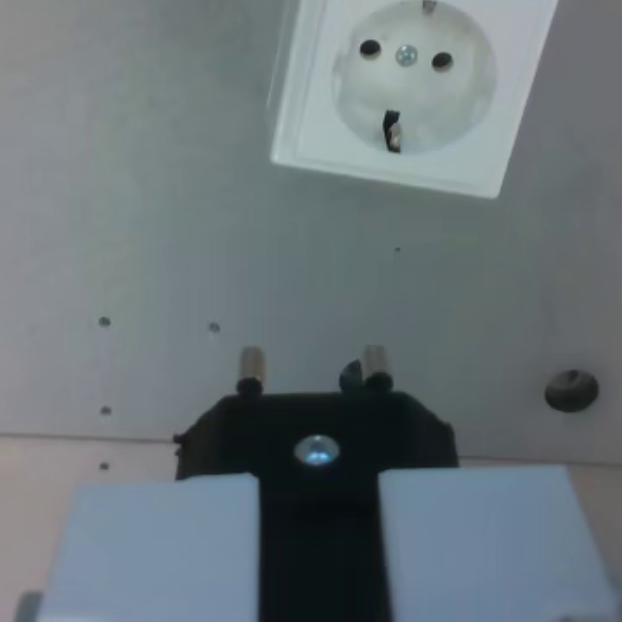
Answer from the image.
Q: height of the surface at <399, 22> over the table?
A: It's 3.7 centimetres up.
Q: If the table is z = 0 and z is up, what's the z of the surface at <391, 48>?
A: Its height is 3.3 centimetres.
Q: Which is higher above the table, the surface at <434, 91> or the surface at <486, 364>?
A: The surface at <434, 91> is higher.
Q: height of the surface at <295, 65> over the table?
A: Its height is 4.9 centimetres.
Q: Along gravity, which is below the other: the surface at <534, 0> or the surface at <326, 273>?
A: The surface at <326, 273> is lower.
